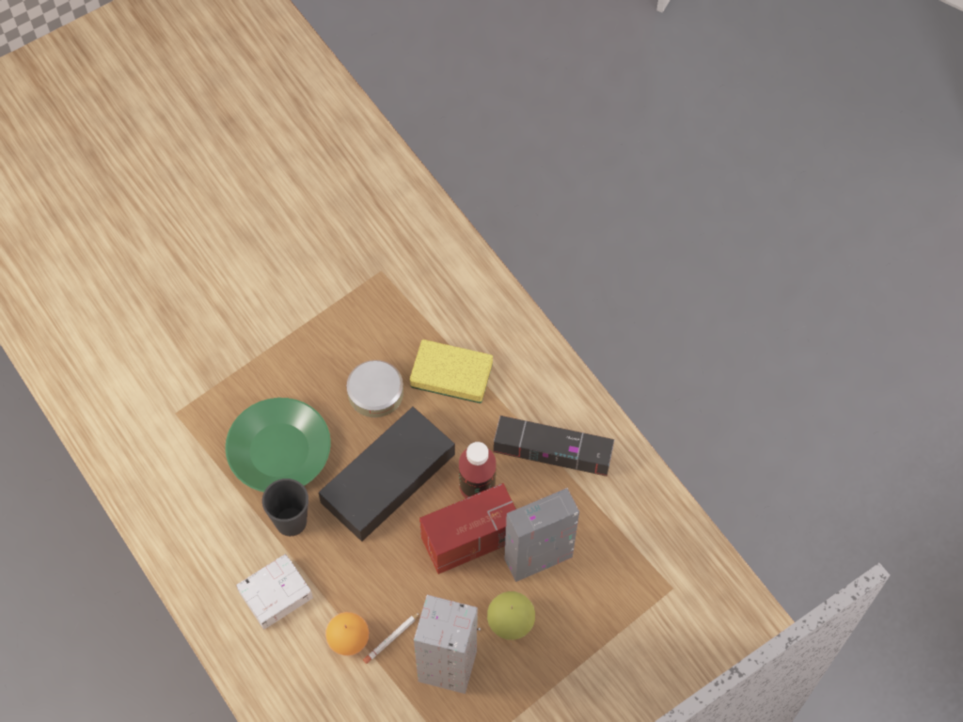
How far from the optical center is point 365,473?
2.38 m

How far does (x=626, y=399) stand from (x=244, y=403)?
3.073 ft

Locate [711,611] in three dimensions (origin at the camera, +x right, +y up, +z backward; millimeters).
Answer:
(330, -360, -2329)

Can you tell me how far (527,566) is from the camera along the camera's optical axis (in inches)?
90.85

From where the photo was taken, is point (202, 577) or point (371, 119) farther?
point (371, 119)

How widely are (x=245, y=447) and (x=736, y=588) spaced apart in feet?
2.48

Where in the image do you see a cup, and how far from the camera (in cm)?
[287,506], 238.8 cm

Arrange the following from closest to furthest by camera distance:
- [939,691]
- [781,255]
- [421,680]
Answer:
1. [421,680]
2. [939,691]
3. [781,255]

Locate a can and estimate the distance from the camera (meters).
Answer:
[375, 388], 2.450 meters

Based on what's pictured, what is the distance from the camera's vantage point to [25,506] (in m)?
3.05

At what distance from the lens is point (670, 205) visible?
11.031ft

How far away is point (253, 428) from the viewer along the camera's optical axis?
2.45m

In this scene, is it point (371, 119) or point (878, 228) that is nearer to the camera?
point (371, 119)

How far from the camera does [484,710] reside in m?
2.26

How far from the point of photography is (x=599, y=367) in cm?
318.9

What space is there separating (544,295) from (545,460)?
34.92 inches

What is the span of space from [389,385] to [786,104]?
56.15 inches

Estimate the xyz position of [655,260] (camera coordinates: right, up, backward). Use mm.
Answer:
(353, 204, -3301)

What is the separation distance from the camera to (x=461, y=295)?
256.6 cm
